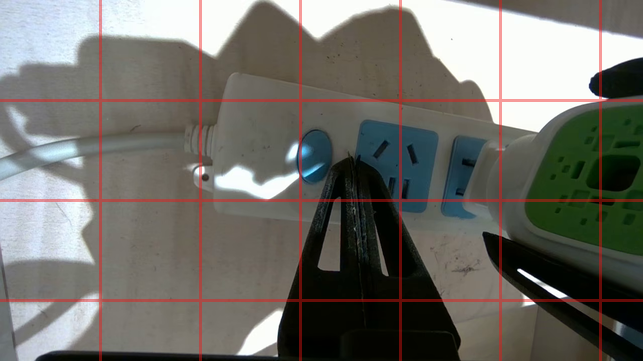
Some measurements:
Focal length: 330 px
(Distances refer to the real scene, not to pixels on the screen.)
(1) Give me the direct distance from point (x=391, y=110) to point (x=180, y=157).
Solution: 97 mm
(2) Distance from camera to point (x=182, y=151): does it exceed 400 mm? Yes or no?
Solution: no
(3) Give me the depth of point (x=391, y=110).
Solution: 144 mm
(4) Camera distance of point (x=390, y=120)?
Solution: 145 mm
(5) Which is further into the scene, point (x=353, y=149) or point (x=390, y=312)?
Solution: point (x=353, y=149)
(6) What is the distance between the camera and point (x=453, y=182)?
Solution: 156 mm
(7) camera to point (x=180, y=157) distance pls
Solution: 146 mm
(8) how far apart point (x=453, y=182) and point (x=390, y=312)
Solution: 102 mm
